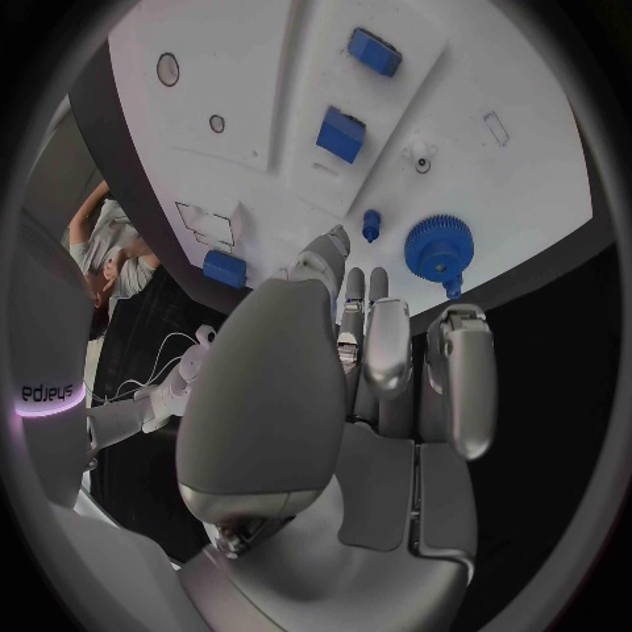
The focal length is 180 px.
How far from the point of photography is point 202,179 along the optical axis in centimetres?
12.6

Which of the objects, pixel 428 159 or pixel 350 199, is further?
pixel 350 199

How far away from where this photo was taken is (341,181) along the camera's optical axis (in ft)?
0.341

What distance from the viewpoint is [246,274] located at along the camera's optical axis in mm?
262

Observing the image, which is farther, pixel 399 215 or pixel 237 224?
pixel 237 224

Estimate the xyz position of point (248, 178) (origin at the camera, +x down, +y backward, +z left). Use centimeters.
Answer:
(-9.2, -12.3, 5.8)

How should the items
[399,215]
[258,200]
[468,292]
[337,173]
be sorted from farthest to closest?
[468,292], [258,200], [399,215], [337,173]

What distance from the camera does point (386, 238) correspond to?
0.478 feet

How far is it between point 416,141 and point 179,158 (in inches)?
7.50

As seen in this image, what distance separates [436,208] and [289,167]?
4.31 inches

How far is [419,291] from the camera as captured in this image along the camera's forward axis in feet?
0.635

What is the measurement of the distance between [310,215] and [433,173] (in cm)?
10.1

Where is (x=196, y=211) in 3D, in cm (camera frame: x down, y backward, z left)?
(-8.8, -14.5, 12.6)

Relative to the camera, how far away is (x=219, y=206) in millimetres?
136

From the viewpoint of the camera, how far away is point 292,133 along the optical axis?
0.089m

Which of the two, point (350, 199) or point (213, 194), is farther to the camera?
point (213, 194)

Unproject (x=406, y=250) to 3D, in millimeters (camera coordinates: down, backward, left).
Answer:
(-46, -139, -77)

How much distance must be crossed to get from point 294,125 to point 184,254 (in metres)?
0.302

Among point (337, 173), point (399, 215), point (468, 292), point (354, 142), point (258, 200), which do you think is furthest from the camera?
point (468, 292)

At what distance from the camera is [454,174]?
0.258 feet

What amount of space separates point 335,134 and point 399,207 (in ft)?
0.238

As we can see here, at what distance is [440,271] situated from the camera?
127mm

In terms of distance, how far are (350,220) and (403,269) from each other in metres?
0.074
